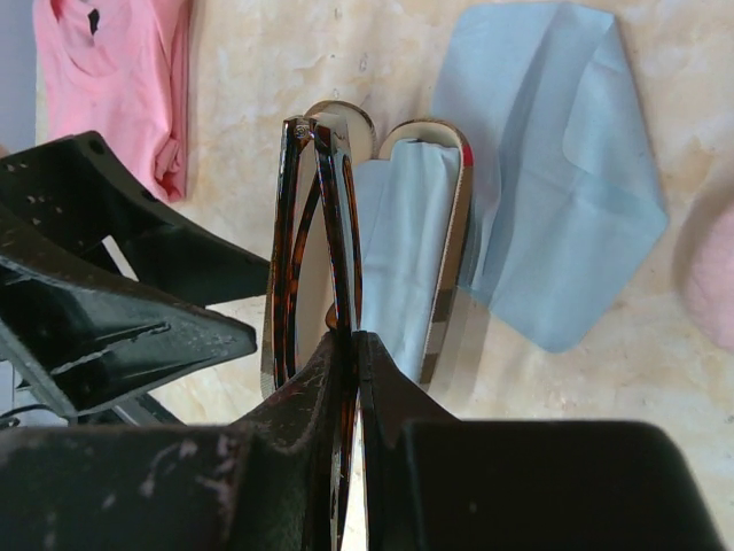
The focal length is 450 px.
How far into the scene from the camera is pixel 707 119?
17.0cm

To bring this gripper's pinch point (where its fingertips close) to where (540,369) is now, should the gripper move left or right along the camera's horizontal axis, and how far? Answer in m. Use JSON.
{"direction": "right", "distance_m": 0.087}

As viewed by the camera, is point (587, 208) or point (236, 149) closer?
point (587, 208)

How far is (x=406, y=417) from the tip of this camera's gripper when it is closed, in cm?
7.0

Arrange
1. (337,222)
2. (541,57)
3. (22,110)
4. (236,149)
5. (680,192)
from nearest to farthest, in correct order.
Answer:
(337,222), (680,192), (541,57), (236,149), (22,110)

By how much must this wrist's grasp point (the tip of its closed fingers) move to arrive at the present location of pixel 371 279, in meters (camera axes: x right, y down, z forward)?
(0.006, -0.020, 0.109)

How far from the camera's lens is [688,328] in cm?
17.9

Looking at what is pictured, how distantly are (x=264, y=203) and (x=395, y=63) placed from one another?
131mm

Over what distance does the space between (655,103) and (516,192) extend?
0.064 m

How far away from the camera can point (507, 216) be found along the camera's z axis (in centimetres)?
21.4

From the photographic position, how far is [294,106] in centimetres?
29.6

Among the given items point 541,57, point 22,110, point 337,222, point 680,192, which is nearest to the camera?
point 337,222

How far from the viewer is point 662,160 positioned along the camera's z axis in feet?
0.588

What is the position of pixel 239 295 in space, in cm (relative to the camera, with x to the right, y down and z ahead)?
(-6.8, 0.9, 24.0)

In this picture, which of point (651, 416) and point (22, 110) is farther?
point (22, 110)

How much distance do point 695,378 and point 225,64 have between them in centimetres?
34.6

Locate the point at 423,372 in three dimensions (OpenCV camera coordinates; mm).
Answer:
(30, 50, 241)

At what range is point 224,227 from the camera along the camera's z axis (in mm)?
348

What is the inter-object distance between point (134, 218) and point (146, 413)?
0.991ft

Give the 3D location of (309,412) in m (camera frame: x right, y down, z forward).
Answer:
(-0.011, 0.024, 0.082)

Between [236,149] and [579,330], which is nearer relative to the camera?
[579,330]

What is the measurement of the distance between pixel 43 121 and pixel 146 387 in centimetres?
52.1

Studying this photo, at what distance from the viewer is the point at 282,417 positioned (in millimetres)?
79

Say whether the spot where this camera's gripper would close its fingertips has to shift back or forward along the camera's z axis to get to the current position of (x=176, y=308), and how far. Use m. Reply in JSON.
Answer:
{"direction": "forward", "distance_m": 0.028}

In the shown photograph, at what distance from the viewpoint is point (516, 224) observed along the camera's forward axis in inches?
8.44

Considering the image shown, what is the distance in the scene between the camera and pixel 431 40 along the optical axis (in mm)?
234

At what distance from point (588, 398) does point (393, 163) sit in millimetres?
153
